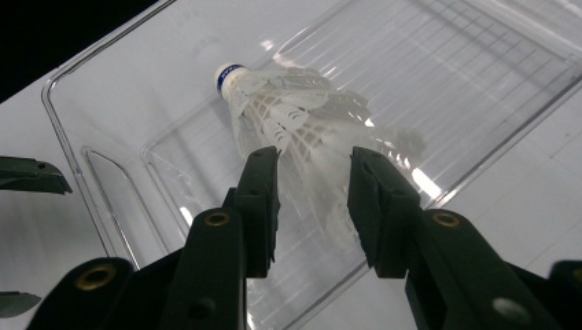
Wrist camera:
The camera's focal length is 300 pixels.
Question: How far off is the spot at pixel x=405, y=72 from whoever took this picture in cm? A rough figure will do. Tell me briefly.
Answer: Roughly 20 centimeters.

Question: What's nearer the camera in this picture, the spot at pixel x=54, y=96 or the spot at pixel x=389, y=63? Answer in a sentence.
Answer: It looks like the spot at pixel x=389, y=63 is nearer.

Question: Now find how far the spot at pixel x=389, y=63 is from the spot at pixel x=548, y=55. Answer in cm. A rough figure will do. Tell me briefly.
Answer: Just about 10 centimeters.

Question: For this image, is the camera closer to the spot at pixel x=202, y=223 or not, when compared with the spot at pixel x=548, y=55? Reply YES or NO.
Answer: YES

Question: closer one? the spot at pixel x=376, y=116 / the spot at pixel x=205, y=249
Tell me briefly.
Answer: the spot at pixel x=205, y=249

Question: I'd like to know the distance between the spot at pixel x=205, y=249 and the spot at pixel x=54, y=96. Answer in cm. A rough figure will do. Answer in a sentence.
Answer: The distance is about 28 centimeters.

